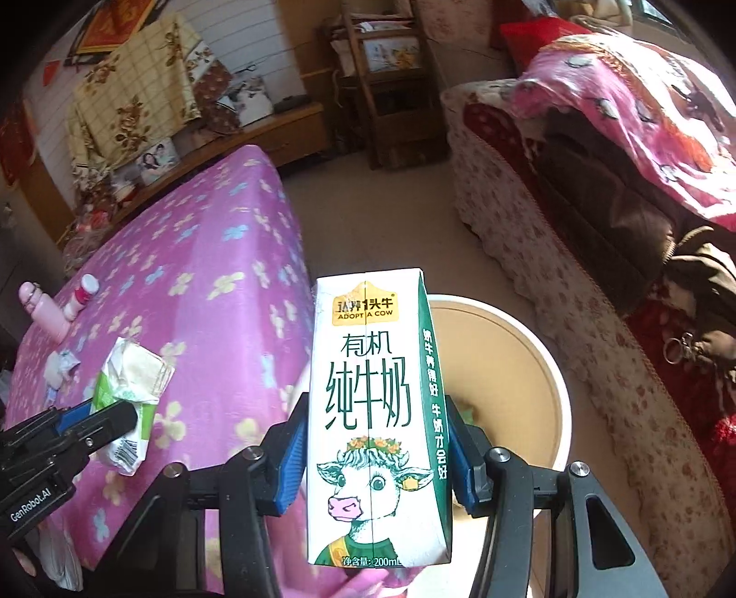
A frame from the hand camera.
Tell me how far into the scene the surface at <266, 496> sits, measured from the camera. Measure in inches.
Looks like 2.5 in.
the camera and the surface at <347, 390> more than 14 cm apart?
no
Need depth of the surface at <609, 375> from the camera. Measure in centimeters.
Estimated at 39.0 cm.
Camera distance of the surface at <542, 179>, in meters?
About 0.362 m.
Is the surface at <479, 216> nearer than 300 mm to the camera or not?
no
